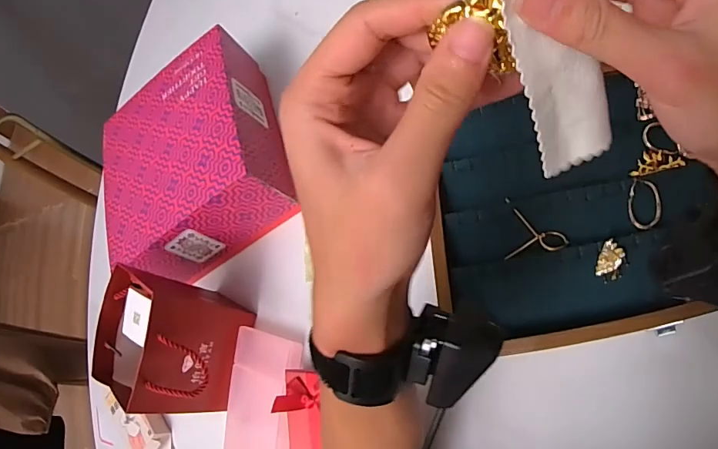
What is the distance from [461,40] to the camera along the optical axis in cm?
14.3

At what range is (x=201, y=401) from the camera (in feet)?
1.508

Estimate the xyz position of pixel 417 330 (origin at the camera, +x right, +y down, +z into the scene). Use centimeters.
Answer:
(2.9, 5.6, 24.6)

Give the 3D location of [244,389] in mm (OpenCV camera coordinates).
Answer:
(-128, 171, 470)

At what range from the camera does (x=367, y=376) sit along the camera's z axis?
23.0 centimetres

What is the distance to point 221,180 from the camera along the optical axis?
427 millimetres

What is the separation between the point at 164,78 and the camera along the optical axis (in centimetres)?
53.4

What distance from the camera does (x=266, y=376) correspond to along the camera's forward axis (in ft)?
1.530

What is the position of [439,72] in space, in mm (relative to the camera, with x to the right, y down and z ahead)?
(25, -49, 147)

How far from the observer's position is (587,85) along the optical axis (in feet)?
0.522

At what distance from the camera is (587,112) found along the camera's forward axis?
0.165 metres

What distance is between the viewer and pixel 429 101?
0.148m
